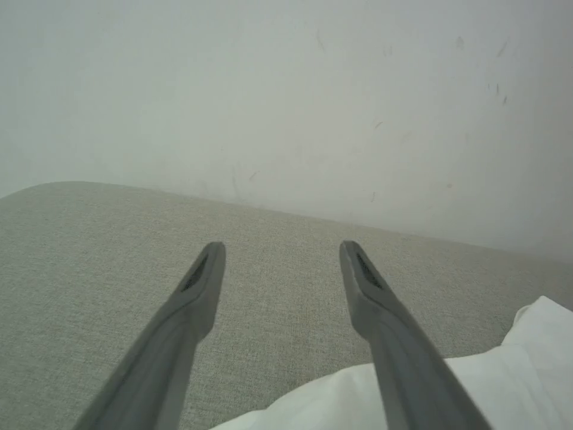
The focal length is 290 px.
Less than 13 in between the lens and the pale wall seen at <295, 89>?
no
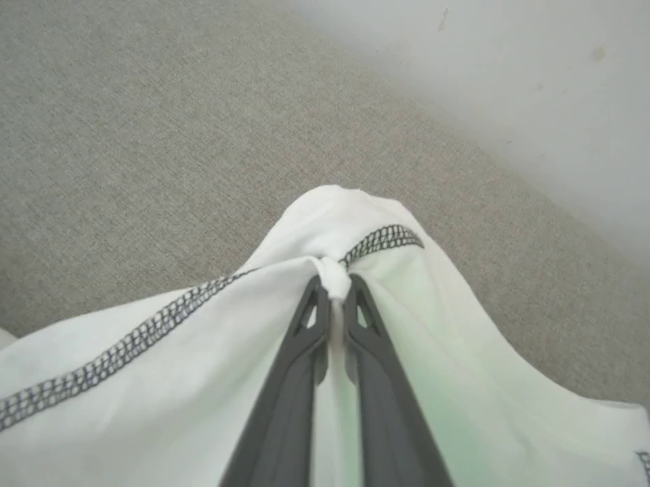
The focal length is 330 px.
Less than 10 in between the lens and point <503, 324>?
yes
